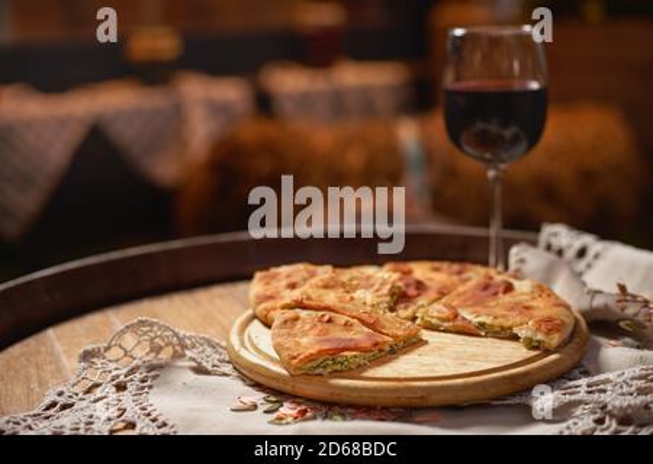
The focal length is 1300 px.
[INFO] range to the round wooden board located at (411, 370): 39.3 in
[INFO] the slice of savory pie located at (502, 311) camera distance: 42.3 in
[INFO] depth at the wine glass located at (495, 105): 47.8 in
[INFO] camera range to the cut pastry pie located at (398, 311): 43.7 in
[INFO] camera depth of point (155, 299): 51.0 in
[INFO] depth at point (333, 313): 41.9 in
